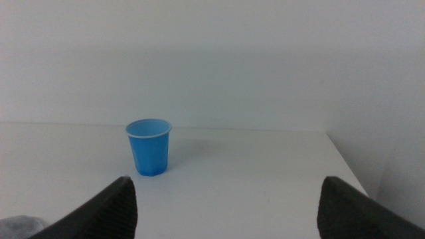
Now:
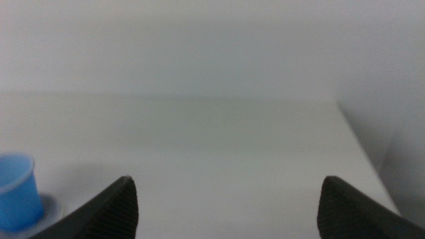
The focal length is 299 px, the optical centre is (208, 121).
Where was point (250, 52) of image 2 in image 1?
[240, 84]
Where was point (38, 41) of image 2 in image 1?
[37, 72]
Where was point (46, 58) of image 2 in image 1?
[43, 88]
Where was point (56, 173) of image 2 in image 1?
[42, 195]
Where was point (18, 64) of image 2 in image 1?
[14, 94]
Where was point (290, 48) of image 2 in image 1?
[278, 81]
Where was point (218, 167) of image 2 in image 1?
[209, 190]
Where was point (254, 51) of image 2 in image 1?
[244, 83]
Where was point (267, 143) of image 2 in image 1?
[258, 168]
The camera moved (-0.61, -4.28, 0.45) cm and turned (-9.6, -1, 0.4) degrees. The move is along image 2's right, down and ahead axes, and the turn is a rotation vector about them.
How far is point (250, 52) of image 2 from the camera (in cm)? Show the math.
Same point in image 1: (240, 84)
Lens distortion: small
Without the rotation = (240, 84) rotated by (9.6, 1, -0.4) degrees = (246, 31)
Disparity in y = 31 − 52 = -21 px
Pixels from centre = 31 − 121 = -90 px
Depth = (focal length × move down − pixels from centre × move ahead) ÷ disparity = (299 × (-4.28) − (-90) × 0.45) ÷ (-21) = (-1279.72 − (-40.5)) ÷ (-21) = -1239.22 ÷ (-21) = 59.0 cm
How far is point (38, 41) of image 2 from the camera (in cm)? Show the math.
Same point in image 1: (37, 72)
Lens distortion: small
Without the rotation = (37, 72) rotated by (9.6, 1, -0.4) degrees = (36, 21)
Disparity in y = 21 − 41 = -20 px
Pixels from centre = 21 − 121 = -100 px
Depth = (focal length × move down − pixels from centre × move ahead) ÷ disparity = (299 × (-4.28) − (-100) × 0.45) ÷ (-20) = (-1279.72 − (-45)) ÷ (-20) = -1234.72 ÷ (-20) = 61.7 cm
